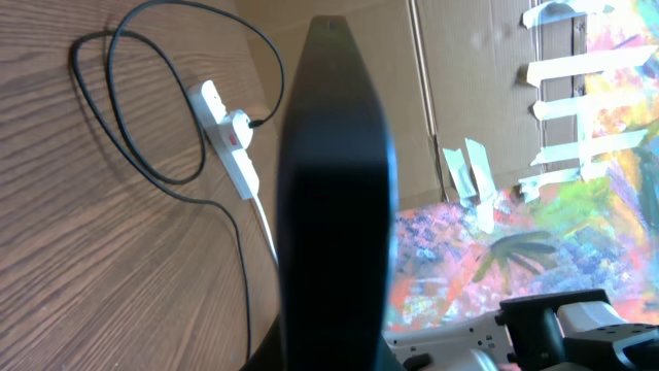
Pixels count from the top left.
The surface at (x=28, y=302) appears at a camera distance of 8.2 inches.
Measured from the camera, the surface at (x=597, y=156) is 40.3 inches away.
The distance separating the surface at (x=408, y=251) and the surface at (x=28, y=302) is roughly 41.9 inches.
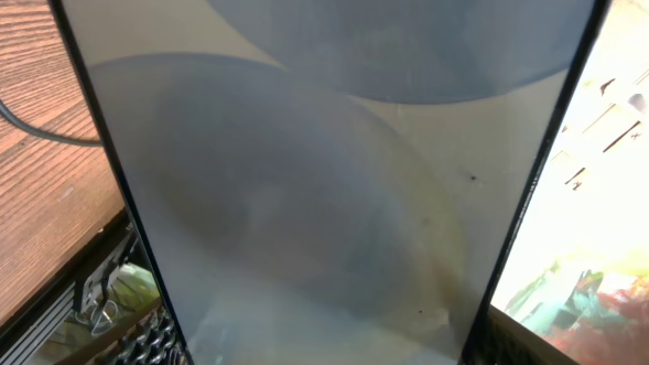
The surface at (x=561, y=229) appears at a camera distance of 41.0 inches.
Measured from the camera, the surface at (x=491, y=61) is 2.2 inches away.
The distance separating the surface at (x=6, y=82) and the surface at (x=140, y=341) is roughly 8.0 inches.
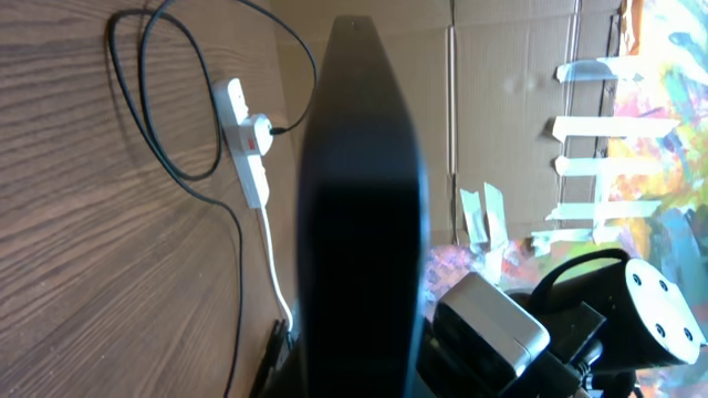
The surface at (x=539, y=220) appears at a camera distance of 42.8 inches.
Measured from the camera, the surface at (x=562, y=75) is 36.9 inches away.
The distance separating the surface at (x=623, y=326) and the surface at (x=137, y=213) is roughly 14.1 inches.
